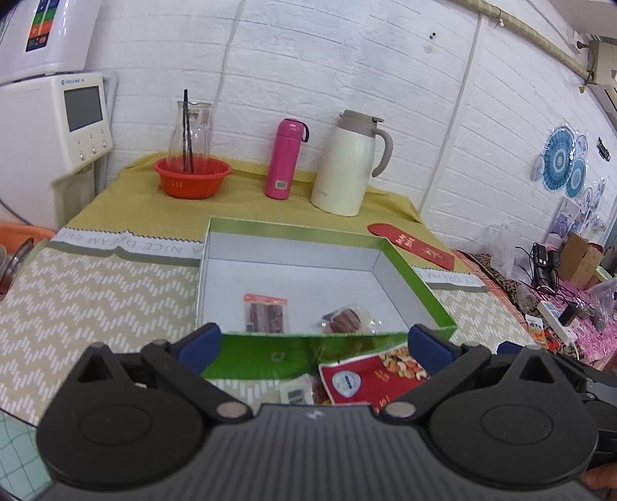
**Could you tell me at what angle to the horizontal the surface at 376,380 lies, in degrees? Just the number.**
22

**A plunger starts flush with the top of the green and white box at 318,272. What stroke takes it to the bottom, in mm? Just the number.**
65

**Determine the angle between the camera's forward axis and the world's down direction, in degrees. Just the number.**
62

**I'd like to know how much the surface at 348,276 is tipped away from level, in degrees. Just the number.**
4

